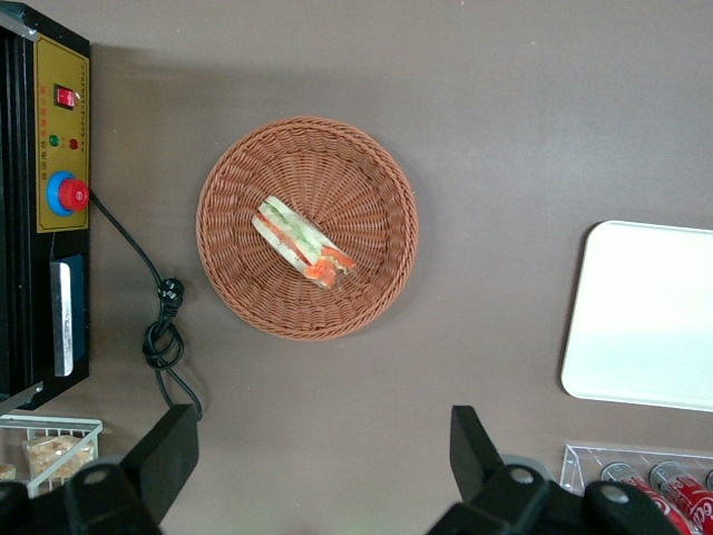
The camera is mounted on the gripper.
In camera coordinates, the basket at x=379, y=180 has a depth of twenty-three inches.
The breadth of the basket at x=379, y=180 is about twelve inches.
